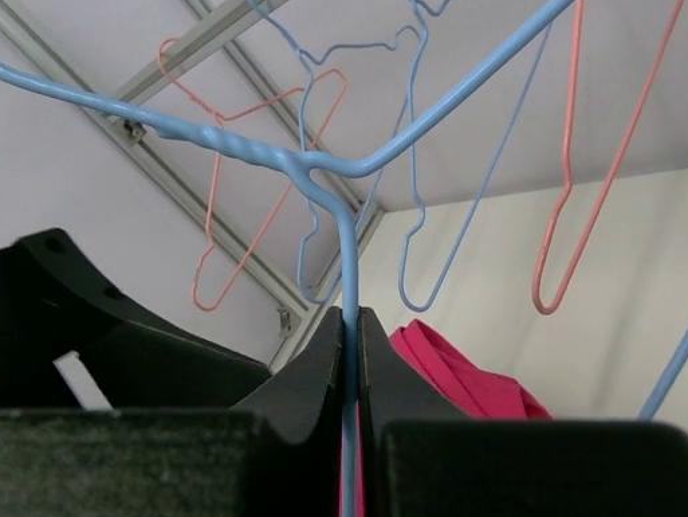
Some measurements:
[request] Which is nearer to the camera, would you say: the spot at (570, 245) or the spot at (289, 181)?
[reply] The spot at (570, 245)
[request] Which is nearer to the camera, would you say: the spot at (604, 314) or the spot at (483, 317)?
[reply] The spot at (604, 314)
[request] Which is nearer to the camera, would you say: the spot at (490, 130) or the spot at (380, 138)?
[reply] The spot at (490, 130)
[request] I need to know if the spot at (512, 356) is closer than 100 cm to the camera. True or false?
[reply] True
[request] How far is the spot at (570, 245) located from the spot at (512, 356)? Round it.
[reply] 19 cm
